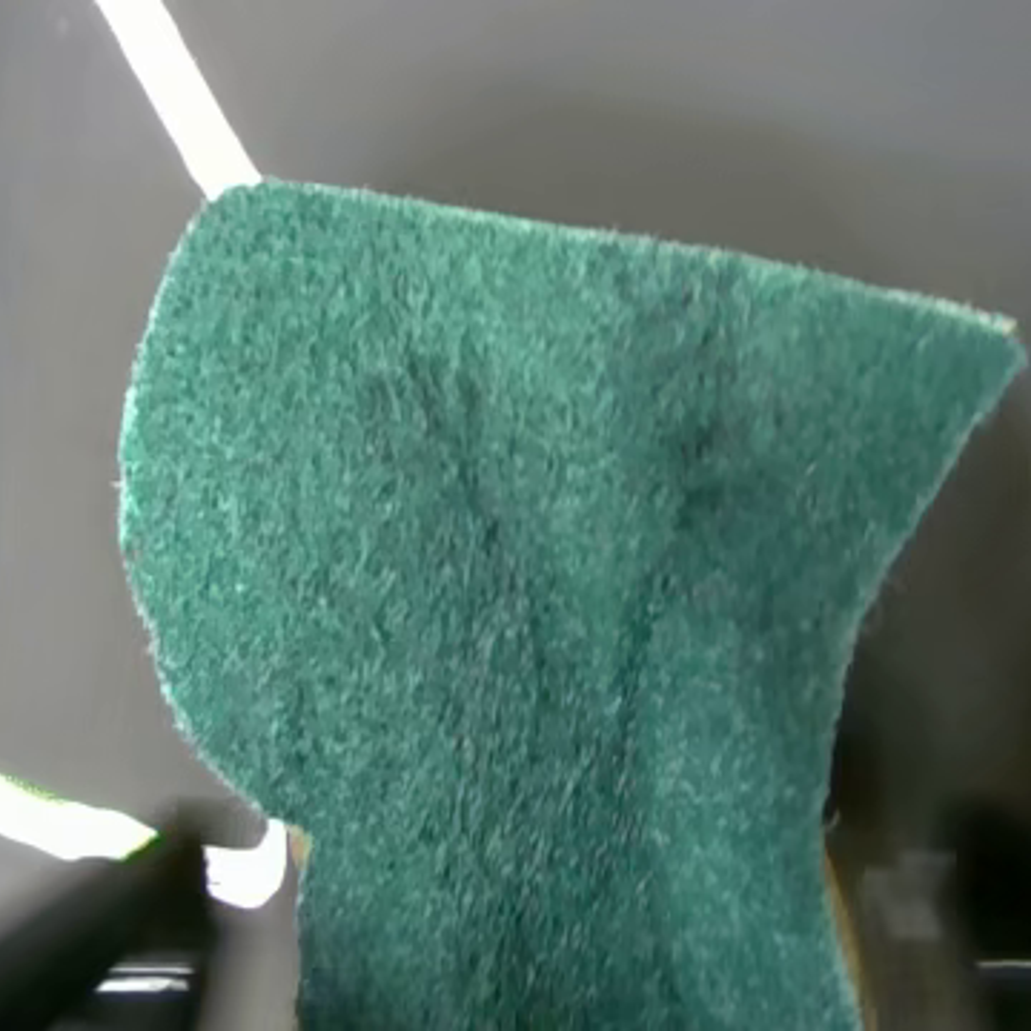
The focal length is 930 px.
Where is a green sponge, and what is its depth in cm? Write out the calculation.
Pixel: (536, 459)
Edge pixels: (130, 576), (839, 691)
Size in pixels = √((839 - 130)² + (691 - 576)²) = 718 px
Real size ≈ 5.8 cm
Depth = focal length × real size / size in pixels = 930 × 5.8 / 718 = 7.5 cm
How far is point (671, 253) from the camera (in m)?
0.07
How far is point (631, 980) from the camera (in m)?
0.08
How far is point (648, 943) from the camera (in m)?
0.08
